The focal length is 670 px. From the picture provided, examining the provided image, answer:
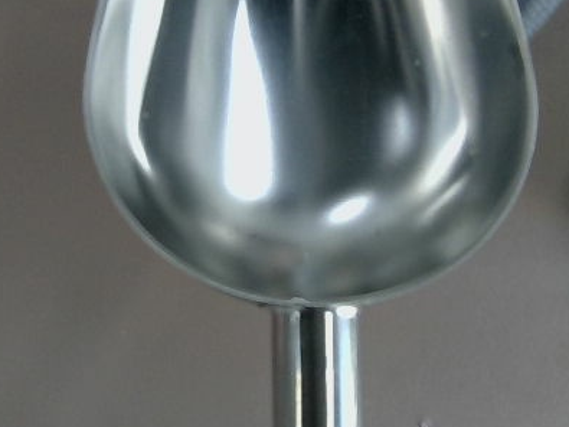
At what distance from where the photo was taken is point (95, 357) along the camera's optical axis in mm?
342

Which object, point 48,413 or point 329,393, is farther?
point 48,413

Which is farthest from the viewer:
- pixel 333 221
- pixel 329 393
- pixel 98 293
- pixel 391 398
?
pixel 391 398

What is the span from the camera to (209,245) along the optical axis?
0.449 feet

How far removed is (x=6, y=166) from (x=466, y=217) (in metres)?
0.247

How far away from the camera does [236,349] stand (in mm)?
347

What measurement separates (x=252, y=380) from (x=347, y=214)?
0.231 meters

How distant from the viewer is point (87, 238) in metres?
0.331

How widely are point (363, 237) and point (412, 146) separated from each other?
0.075 feet

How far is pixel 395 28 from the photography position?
14.8 cm

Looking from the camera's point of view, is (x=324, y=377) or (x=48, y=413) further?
(x=48, y=413)

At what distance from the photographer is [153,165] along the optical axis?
5.49 inches

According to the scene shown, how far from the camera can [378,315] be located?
350mm

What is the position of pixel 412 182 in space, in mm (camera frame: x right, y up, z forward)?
(27, 7, 144)

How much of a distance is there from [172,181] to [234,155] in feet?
0.046

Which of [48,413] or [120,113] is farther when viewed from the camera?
[48,413]

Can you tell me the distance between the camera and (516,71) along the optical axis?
0.691 ft

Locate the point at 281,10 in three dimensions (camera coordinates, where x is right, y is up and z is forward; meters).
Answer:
(-0.001, 0.043, 0.144)

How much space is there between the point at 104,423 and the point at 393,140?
269mm

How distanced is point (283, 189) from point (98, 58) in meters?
0.050

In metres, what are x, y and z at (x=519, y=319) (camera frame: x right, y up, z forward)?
(0.124, -0.056, 0.356)

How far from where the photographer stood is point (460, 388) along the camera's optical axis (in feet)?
1.183

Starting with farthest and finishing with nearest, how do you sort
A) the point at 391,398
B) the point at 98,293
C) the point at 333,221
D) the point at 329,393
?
the point at 391,398 → the point at 98,293 → the point at 333,221 → the point at 329,393
